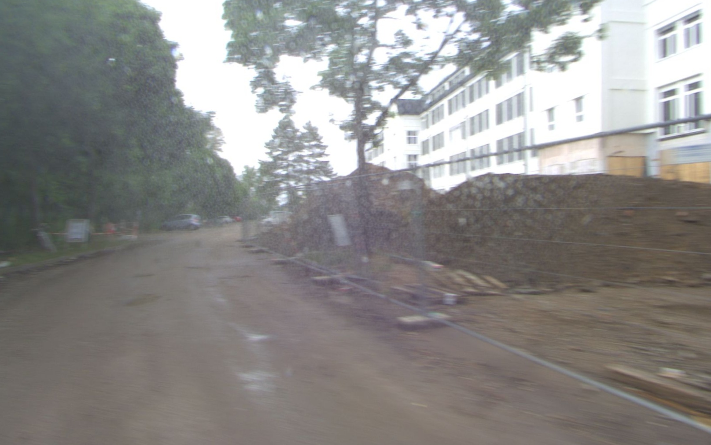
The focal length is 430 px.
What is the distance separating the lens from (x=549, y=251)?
9352 millimetres

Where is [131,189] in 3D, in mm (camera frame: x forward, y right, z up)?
(34089, -17811, 2532)

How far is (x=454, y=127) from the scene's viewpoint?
5945 centimetres

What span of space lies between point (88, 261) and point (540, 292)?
12.5 metres

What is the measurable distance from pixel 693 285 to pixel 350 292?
19.5 feet

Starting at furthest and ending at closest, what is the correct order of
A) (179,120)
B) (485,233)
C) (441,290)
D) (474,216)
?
1. (179,120)
2. (474,216)
3. (485,233)
4. (441,290)

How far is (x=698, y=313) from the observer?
6.01 metres

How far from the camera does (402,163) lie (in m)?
71.9

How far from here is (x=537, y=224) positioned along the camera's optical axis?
1031 cm

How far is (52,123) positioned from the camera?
14.2 meters

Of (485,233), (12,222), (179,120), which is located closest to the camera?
(485,233)

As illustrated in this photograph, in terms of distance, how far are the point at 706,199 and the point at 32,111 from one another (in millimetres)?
21018

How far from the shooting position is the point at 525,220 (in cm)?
1058

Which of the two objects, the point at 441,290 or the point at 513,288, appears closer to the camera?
the point at 441,290

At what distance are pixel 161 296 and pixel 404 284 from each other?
4412 millimetres

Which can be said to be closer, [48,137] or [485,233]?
[485,233]

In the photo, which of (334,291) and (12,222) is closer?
(334,291)

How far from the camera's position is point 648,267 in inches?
325

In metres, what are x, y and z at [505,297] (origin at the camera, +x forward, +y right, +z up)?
(7.31, 2.52, -1.20)

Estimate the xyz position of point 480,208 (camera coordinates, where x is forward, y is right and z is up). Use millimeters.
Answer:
(11961, 3465, 381)

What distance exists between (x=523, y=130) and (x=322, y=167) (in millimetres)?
34319

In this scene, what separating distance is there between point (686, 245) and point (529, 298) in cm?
414

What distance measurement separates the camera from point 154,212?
47.8m
